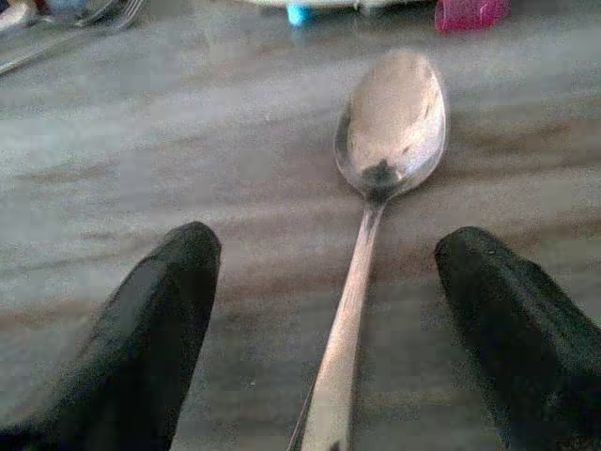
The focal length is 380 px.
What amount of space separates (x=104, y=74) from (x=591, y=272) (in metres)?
0.27

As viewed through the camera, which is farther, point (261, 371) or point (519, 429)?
point (261, 371)

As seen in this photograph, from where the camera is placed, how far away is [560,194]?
12.6cm

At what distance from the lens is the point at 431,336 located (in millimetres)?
99

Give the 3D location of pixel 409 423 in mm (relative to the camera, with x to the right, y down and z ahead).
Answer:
(25, 47, 86)

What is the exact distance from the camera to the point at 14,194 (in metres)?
0.17

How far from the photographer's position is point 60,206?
0.16 m

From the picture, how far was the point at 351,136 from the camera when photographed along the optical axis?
13.7 cm

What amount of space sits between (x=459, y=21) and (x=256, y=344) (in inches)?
7.80

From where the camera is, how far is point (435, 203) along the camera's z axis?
0.423ft

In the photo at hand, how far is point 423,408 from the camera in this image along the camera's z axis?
0.09 meters

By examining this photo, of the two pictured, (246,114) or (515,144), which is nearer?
(515,144)

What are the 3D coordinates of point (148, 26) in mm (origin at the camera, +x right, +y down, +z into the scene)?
(-116, -149, 287)

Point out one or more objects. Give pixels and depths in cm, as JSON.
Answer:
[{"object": "spoon", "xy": [377, 189], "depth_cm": 12.7}]

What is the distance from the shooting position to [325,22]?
9.68 inches

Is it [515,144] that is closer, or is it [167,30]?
[515,144]

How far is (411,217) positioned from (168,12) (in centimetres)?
28.1

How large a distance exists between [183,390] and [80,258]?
0.278 ft
